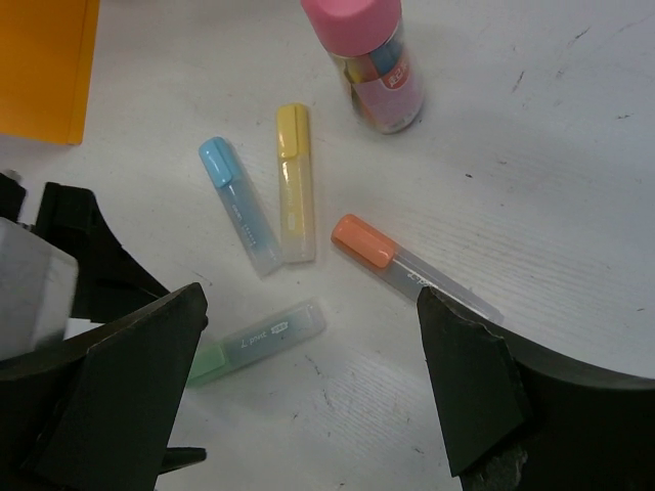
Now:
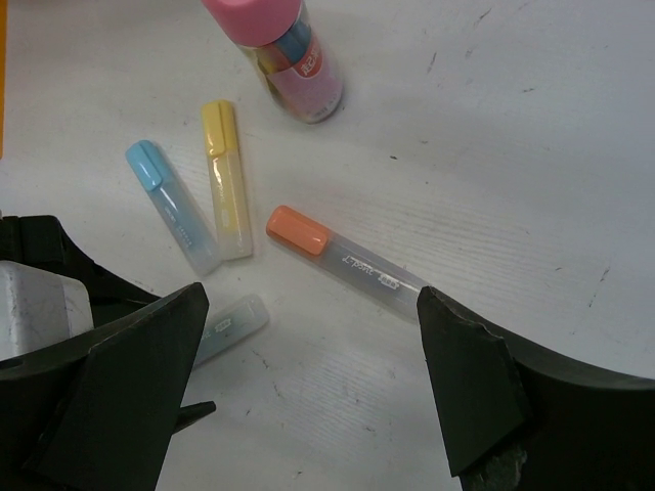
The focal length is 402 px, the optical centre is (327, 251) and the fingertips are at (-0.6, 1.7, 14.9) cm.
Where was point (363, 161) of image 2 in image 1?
[437, 176]
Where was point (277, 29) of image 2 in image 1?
[373, 41]
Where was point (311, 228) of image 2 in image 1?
[378, 240]
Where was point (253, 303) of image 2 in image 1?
[311, 308]
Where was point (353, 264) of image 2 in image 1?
[419, 281]
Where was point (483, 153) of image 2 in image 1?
[566, 180]
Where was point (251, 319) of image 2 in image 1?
[308, 324]
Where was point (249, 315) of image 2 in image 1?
[306, 320]
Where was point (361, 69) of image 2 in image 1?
[443, 82]
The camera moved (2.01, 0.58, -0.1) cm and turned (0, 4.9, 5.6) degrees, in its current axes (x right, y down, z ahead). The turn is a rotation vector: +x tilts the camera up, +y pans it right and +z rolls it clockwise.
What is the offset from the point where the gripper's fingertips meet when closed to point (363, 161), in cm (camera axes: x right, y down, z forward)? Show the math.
In image 1: (437, 176)
Lens distortion: small
Without the rotation = (437, 176) rotated by (0, -4.9, -5.6) degrees = (393, 169)
Parallax in x = 393 - 363 = 30 px
Pixels from centre = 393 - 327 = 66 px
Depth = (focal length * move right - pixels from centre * move ahead) / parallax = (402 * 2.01 - 66 * (-0.1)) / 30 = (808.02 - (-6.6)) / 30 = 814.62 / 30 = 27.2 cm
Right of the camera = (x - centre x) * depth / focal length = (363 - 327) * 27.2 / 402 = 2.4 cm
Down from the camera = (y - centre y) * depth / focal length = (161 - 251) * 27.2 / 402 = -6.1 cm
Offset = (right, down, depth) - fingertips = (2.4, -6.1, 27.2) - (-0.6, 1.7, 14.9) = (3.0, -7.8, 12.3) cm
Would the fingertips close on that exact spot? no
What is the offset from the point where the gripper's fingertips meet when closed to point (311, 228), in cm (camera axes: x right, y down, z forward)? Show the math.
In image 1: (378, 240)
Lens distortion: small
Without the rotation = (378, 240) rotated by (0, -4.9, -5.6) degrees = (342, 237)
Parallax in x = 342 - 311 = 31 px
Pixels from centre = 342 - 327 = 15 px
Depth = (focal length * move right - pixels from centre * move ahead) / parallax = (402 * 2.01 - 15 * (-0.1)) / 31 = (808.02 - (-1.5)) / 31 = 809.52 / 31 = 26.1 cm
Right of the camera = (x - centre x) * depth / focal length = (311 - 327) * 26.1 / 402 = -1.0 cm
Down from the camera = (y - centre y) * depth / focal length = (228 - 251) * 26.1 / 402 = -1.5 cm
Offset = (right, down, depth) - fingertips = (-1.0, -1.5, 26.1) - (-0.6, 1.7, 14.9) = (-0.4, -3.2, 11.2) cm
Would the fingertips close on that exact spot? no
